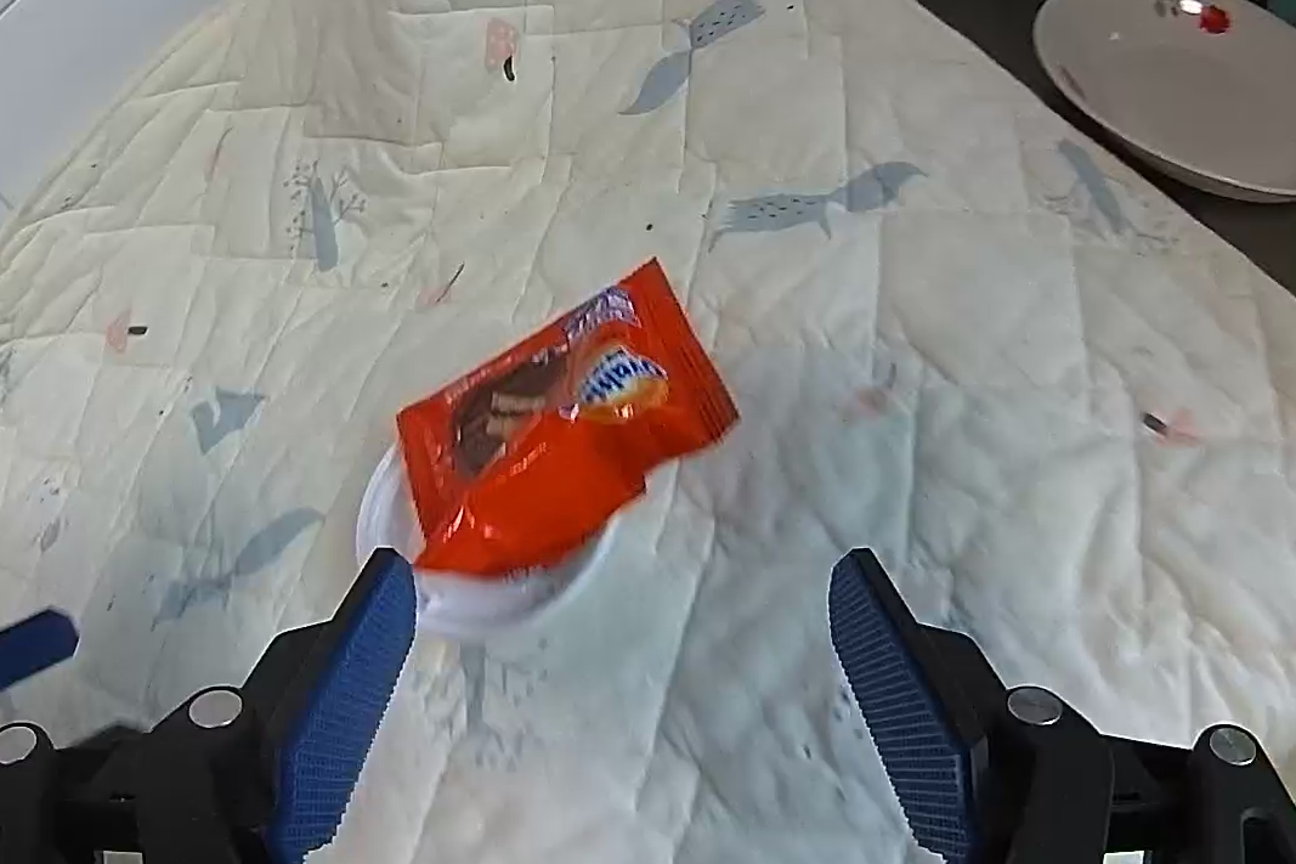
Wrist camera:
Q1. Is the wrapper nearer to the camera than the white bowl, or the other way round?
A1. the wrapper

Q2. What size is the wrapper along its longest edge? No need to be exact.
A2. 10 cm

